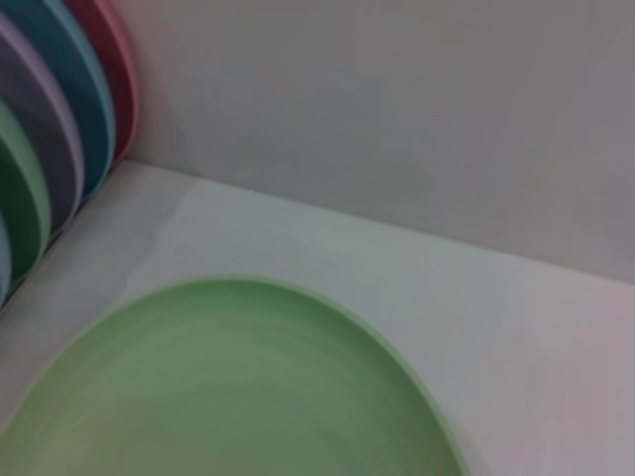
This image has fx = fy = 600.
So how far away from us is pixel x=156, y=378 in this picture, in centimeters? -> About 31.5 cm from the camera.
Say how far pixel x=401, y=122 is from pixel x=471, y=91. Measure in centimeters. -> Close to 4.7 cm.
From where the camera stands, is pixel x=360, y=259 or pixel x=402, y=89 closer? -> Pixel x=402, y=89, by the look of it.
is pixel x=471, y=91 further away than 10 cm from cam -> Yes
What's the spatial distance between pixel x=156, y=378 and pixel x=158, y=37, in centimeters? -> 20.8 cm
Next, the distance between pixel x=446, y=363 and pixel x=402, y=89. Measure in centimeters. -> Roughly 16.1 cm in a straight line.
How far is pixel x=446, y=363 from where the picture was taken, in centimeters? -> About 35.1 cm from the camera.
